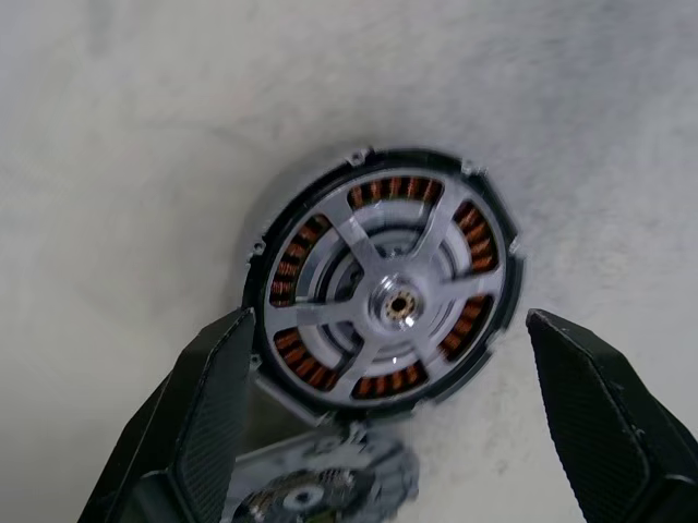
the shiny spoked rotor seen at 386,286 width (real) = 8 centimetres
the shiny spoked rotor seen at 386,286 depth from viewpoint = 12 centimetres
